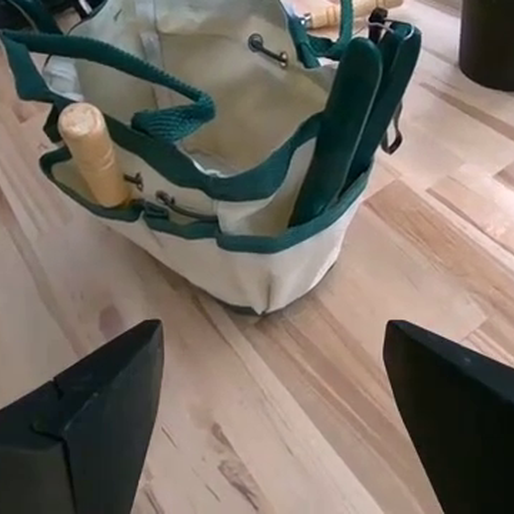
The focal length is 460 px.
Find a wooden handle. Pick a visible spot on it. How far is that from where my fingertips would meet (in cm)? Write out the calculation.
Where the fingertips would meet: pixel (283, 335), depth ≈ 10.9 cm
Wooden handle: pixel (94, 150), depth ≈ 19.0 cm
Ahead = object depth - fingertip depth = 19.0 - 10.9 = 8.1 cm
Right of the fingertips ≈ -7.0 cm
Down from the fingertips ≈ -6.2 cm
Distance = √(ahead² + right² + down²) = √(8.1² + (-7.0)² + (-6.2)²) = 12.4 cm
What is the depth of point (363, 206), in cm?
35.0
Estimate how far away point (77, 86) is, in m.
0.26
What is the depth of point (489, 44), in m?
0.38
